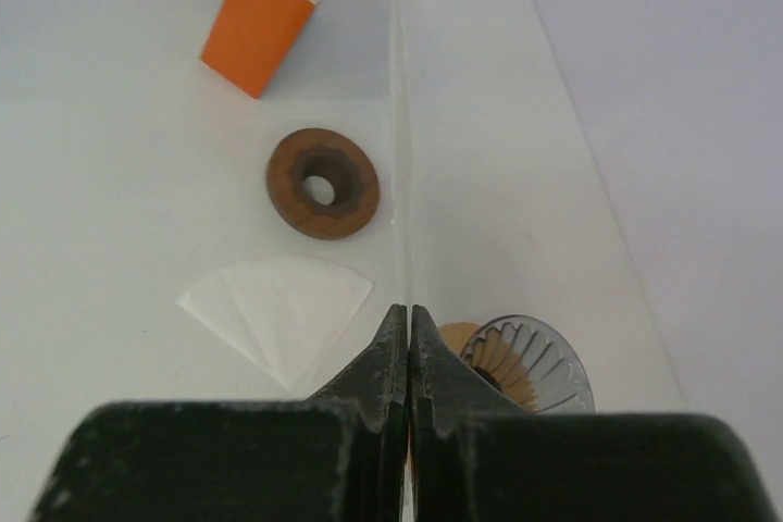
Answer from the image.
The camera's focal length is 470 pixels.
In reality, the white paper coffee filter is 102mm wide.
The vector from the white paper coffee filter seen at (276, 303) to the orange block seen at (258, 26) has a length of 210mm.
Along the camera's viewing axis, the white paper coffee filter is 376mm out.
